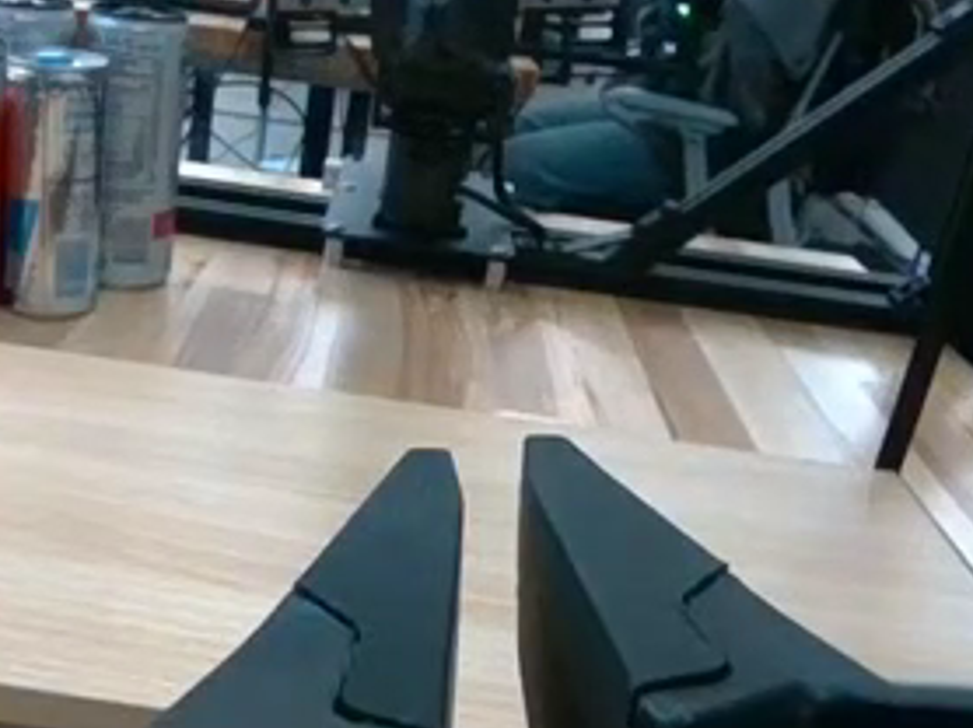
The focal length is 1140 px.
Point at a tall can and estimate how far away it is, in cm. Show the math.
Pixel: (54, 82)
Endpoints: (57, 50), (57, 316)
Apparent span = 316 - 50 = 266 px
Real span: about 13.9 cm
Distance = focal length * real span / apparent span = 1140 * 13.9 / 266 = 59.6 cm
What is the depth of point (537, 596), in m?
0.085
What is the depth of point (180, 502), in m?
0.369
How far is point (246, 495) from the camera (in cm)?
37.9
